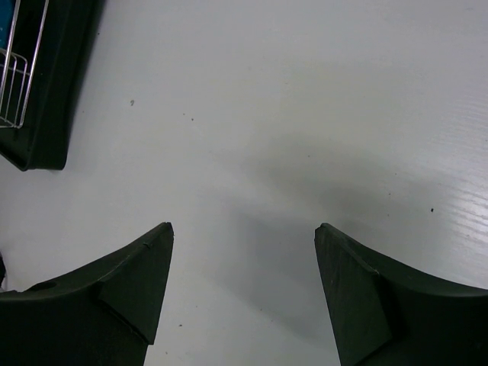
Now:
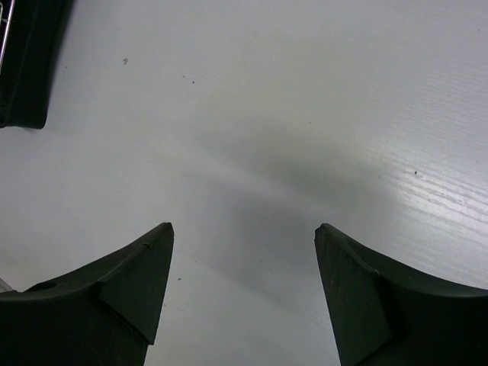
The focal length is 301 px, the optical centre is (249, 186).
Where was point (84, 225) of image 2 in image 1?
hidden
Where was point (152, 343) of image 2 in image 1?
on the gripper
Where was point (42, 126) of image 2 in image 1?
[62, 167]
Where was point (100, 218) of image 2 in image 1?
hidden
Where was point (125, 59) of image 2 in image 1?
[132, 101]
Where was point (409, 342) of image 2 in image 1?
on the gripper
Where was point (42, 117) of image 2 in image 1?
[62, 158]
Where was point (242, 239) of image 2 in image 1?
[243, 283]
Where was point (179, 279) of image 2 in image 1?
[181, 325]
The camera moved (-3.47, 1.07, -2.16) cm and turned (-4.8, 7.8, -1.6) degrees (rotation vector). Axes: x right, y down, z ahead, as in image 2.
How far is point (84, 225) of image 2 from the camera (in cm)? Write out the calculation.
In image 1: hidden, so can't triangulate
Estimated depth ~ 34.2 cm
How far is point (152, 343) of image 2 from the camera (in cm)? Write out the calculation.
In image 1: it moves with the camera, so can't triangulate
Estimated depth ~ 11.6 cm
